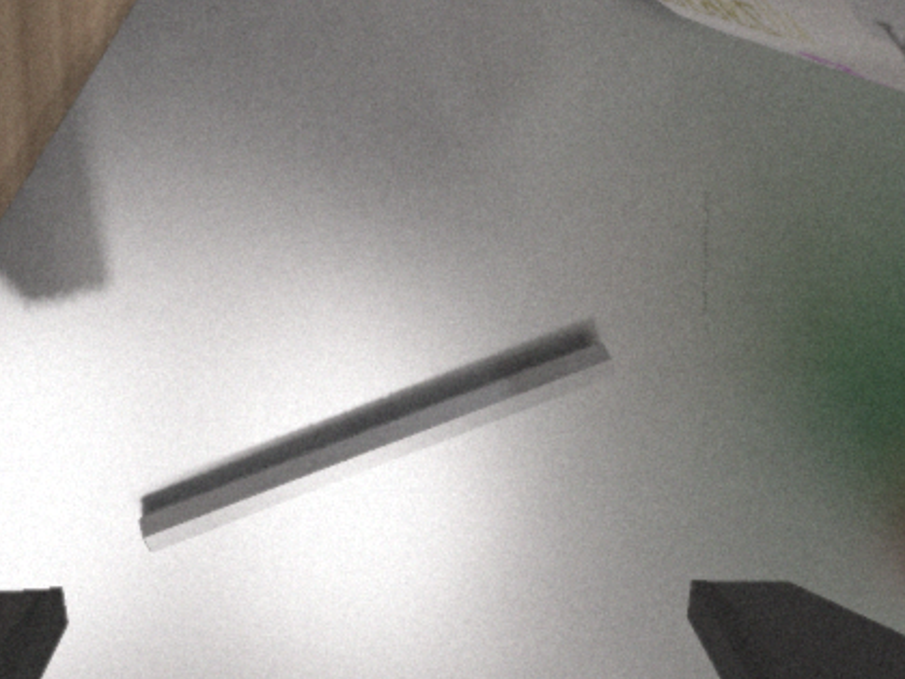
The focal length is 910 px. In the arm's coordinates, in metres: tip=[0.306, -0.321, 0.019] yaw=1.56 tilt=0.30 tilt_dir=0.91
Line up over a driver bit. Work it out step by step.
Driver bit: pixel (376, 447)
Where the gripper would land: (307, 405)
Offset right in the image ≈ 0.008 m
Offset up in the image ≈ -0.005 m
Image right, in the arm's axes = (cos(yaw), sin(yaw)) = (cos(1.56), sin(1.56)) = (0.011, 1.000)
Image up, in the arm's axes = (-sin(yaw), cos(yaw)) = (-1.000, 0.011)
Move = offset right × image right + offset up × image up = 0.008 × (0.011, 1.000) + (-0.005) × (-1.000, 0.011) = (0.005, 0.008) m
Target = tip + move = (0.306, -0.321) + (0.005, 0.008) = (0.311, -0.313) m
Length of the move = √(0.005² + 0.008²) = 0.009 m
Lined up already (within 0.02 m)? 0.009 < 0.02, so yes
